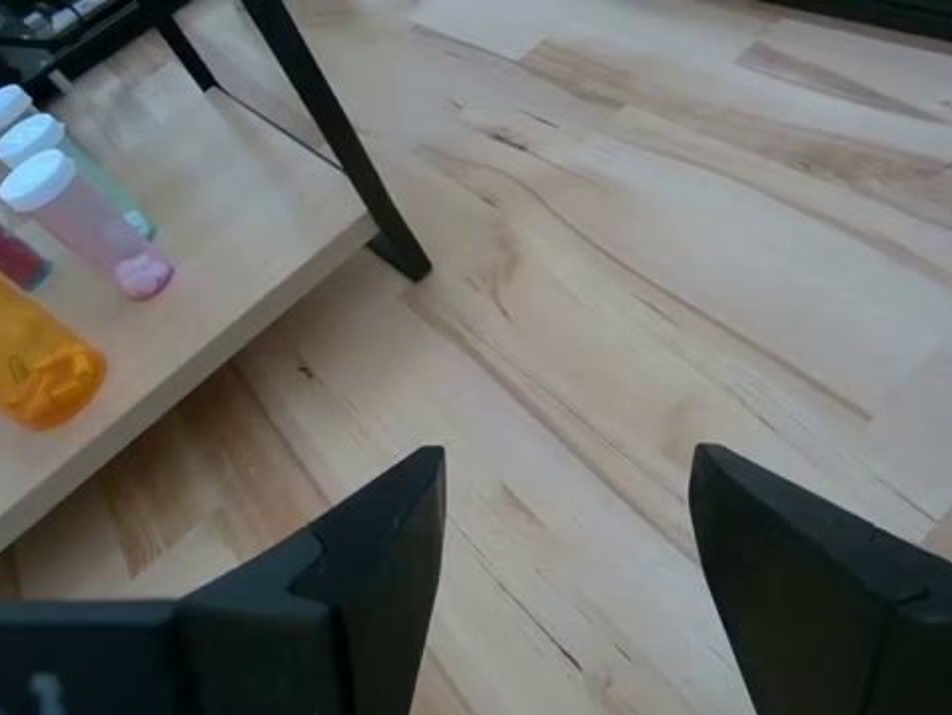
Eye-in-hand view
<question>Could you estimate how far the white bottle cap @ <34, 182> is from the fingertips of the gripper? Reply in plain English.</question>
<answer>Approximately 23.7 cm.</answer>
<question>Going by the picture from the wrist, should the gripper shift up or shift down to point at the pale round cap @ <34, 136>? Reply in plain English.</question>
<answer>In the picture, up.</answer>
<question>Compute the distance along the gripper's forward axis from the finger tips to the pale round cap @ <34, 136>. Reply in plain English.</question>
<answer>Around 17.6 cm forward.</answer>
<question>Is the pale round cap @ <34, 136> on the gripper's right or left side? Reply in plain English.</question>
<answer>It's left for the pale round cap @ <34, 136>.</answer>
